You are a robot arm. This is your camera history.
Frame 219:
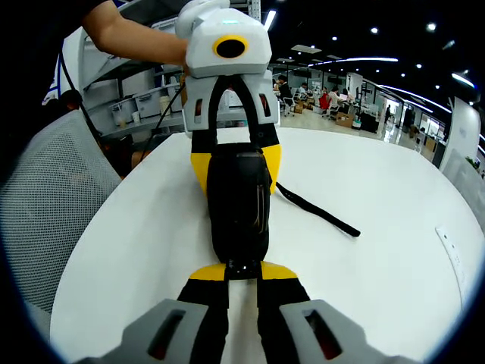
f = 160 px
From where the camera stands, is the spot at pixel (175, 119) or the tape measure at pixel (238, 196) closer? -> tape measure at pixel (238, 196)
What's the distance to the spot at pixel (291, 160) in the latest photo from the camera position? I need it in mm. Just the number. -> 304
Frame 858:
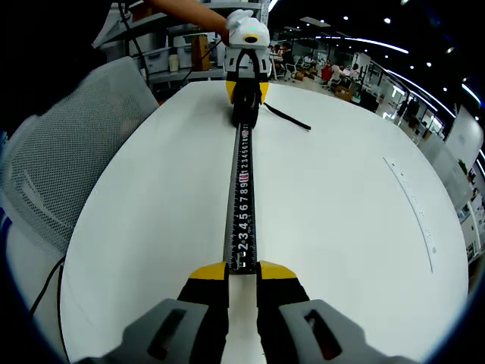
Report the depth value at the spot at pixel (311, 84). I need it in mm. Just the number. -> 3607
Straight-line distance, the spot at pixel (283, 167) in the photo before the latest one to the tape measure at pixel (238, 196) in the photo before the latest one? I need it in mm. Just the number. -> 190
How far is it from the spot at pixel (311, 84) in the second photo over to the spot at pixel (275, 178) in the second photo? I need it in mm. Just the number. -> 4774
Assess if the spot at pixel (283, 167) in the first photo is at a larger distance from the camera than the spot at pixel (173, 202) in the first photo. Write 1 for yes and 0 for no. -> 1
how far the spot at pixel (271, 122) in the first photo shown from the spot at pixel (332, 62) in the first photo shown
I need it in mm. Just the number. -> 6424
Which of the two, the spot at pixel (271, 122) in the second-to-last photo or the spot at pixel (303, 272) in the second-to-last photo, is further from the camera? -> spot at pixel (271, 122) in the second-to-last photo
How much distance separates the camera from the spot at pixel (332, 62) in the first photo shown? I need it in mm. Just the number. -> 3807
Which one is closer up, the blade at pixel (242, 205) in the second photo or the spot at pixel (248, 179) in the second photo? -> blade at pixel (242, 205) in the second photo
